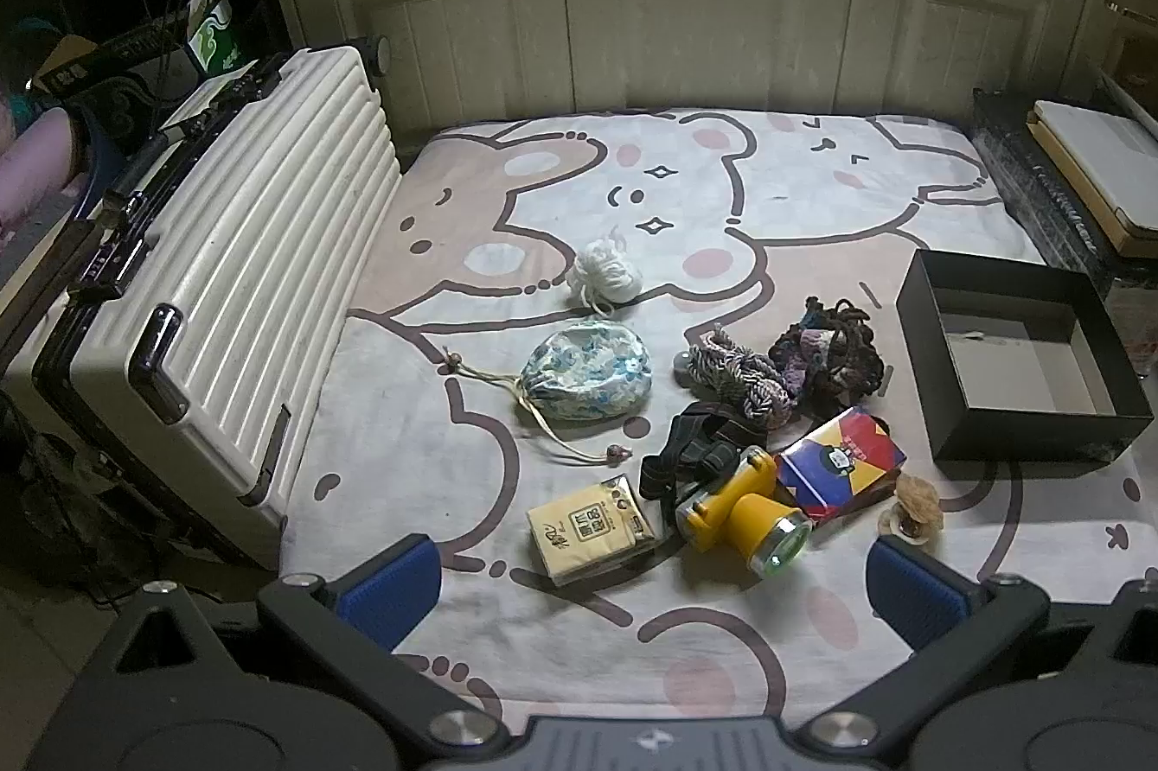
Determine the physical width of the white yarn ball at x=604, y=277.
I'd put it at 52 mm.

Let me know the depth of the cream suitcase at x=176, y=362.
It's 347 mm away.

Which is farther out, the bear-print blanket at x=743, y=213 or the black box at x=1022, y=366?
The bear-print blanket is the more distant one.

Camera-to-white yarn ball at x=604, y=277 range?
I'd estimate 552 mm.

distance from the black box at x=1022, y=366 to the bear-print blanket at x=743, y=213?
approx 326 mm

